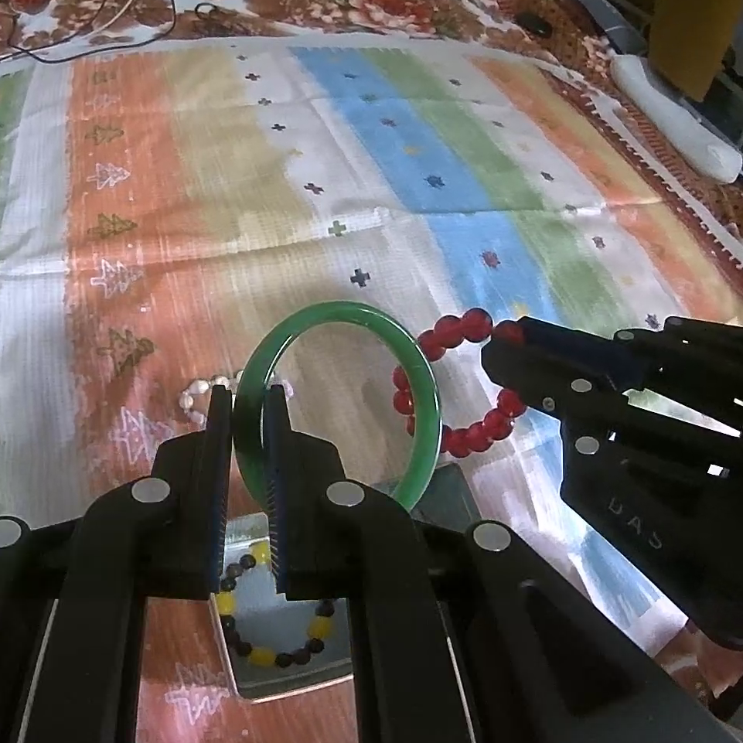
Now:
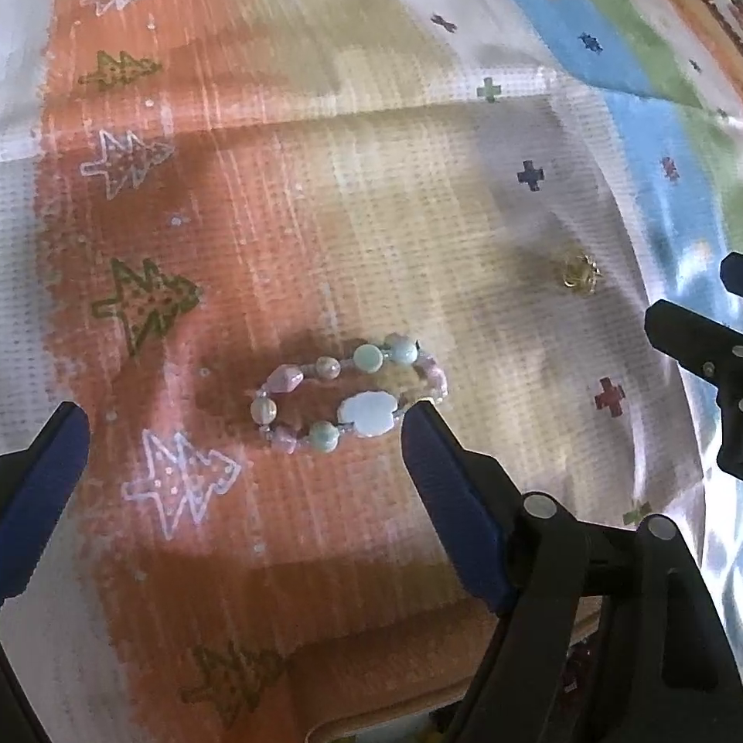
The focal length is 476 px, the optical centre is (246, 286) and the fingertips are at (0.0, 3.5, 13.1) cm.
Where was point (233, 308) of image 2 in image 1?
[172, 355]
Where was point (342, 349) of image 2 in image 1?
[232, 376]
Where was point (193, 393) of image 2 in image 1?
[149, 394]
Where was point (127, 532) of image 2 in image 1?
[109, 457]
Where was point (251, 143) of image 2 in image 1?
[186, 269]
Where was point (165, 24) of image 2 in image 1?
[139, 198]
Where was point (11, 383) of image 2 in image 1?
[48, 388]
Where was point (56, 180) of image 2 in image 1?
[76, 285]
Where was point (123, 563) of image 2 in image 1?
[105, 474]
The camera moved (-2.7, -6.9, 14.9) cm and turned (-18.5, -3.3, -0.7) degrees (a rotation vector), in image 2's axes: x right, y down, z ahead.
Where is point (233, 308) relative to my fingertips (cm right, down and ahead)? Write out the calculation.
In image 1: (172, 355)
Lens distortion: small
With the camera's turn undone = (172, 355) rotated by (18.5, 3.3, 0.7) degrees = (200, 199)
Disparity in y = 199 - 308 = -109 px
Pixels from centre = 199 - 286 = -87 px
Depth = (focal length × move down - pixels from centre × move ahead) / disparity = (476 × (-6.9) - (-87) × 14.9) / (-109) = (-3284.4 - (-1296.3)) / (-109) = -1988.1 / (-109) = 18.2 cm
Right of the camera = (x - centre x) × depth / focal length = (233 - 246) × 18.2 / 476 = -0.5 cm
Down from the camera = (y - centre y) × depth / focal length = (308 - 286) × 18.2 / 476 = 0.8 cm
Offset = (right, down, depth) - fingertips = (-0.5, 0.8, 18.2) - (0.0, 3.5, 13.1) = (-0.5, -2.7, 5.1) cm
Between the fingers? no
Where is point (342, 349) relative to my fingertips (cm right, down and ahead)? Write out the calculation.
In image 1: (232, 376)
Lens distortion: small
With the camera's turn undone = (232, 376) rotated by (18.5, 3.3, 0.7) degrees = (260, 221)
Disparity in y = 221 - 349 = -128 px
Pixels from centre = 221 - 286 = -65 px
Depth = (focal length × move down - pixels from centre × move ahead) / disparity = (476 × (-6.9) - (-65) × 14.9) / (-128) = (-3284.4 - (-968.5)) / (-128) = -2315.9 / (-128) = 18.1 cm
Right of the camera = (x - centre x) × depth / focal length = (342 - 246) × 18.1 / 476 = 3.7 cm
Down from the camera = (y - centre y) × depth / focal length = (349 - 286) × 18.1 / 476 = 2.4 cm
Offset = (right, down, depth) - fingertips = (3.7, 2.4, 18.1) - (0.0, 3.5, 13.1) = (3.7, -1.1, 5.0) cm
Between the fingers? no
